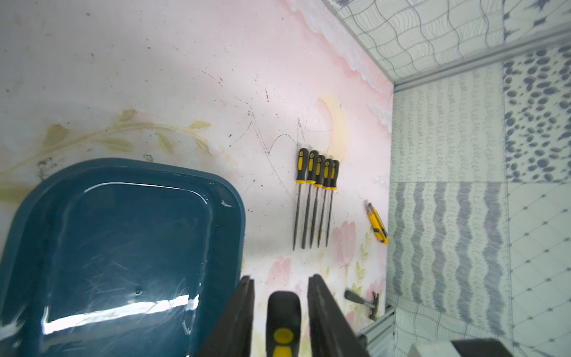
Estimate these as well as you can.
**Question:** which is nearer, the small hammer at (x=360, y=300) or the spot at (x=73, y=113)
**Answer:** That would be the spot at (x=73, y=113).

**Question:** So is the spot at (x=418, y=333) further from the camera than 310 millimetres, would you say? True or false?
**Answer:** true

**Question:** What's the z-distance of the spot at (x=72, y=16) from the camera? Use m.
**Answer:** The depth is 0.186 metres.

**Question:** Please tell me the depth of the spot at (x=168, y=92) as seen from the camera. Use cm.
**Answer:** 23.8 centimetres.

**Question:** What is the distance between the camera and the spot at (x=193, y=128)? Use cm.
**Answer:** About 25.6 centimetres.

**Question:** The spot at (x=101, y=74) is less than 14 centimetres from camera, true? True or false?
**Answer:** false

